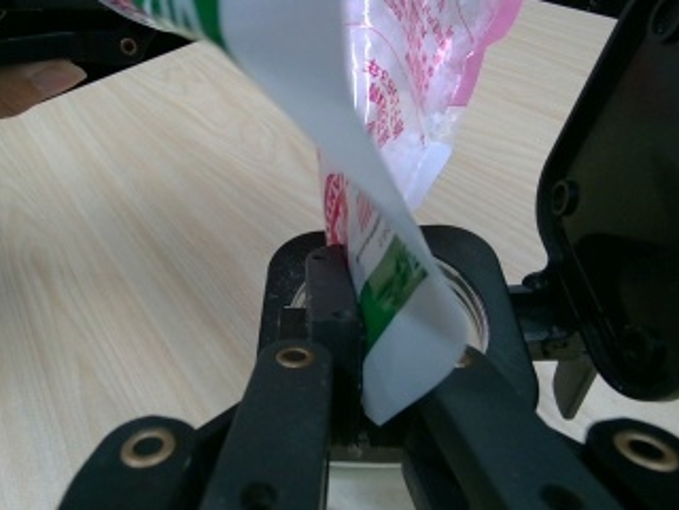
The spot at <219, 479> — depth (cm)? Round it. The camera's distance to the spot at <219, 479> comes out to 5 cm.
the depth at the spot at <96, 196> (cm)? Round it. The depth of the spot at <96, 196> is 31 cm.
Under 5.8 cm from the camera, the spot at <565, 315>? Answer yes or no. No.
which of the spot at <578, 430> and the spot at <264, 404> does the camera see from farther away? Between the spot at <578, 430> and the spot at <264, 404>, the object deeper in the scene is the spot at <578, 430>.
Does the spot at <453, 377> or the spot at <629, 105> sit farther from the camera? Of the spot at <453, 377> and the spot at <629, 105>, the one sitting further away is the spot at <629, 105>.
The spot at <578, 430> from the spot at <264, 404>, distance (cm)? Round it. The actual distance between the spot at <578, 430> and the spot at <264, 404> is close to 18 cm.
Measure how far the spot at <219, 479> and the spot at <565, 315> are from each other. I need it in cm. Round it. In the real scene, the spot at <219, 479> and the spot at <565, 315> are separated by 11 cm, point to point.
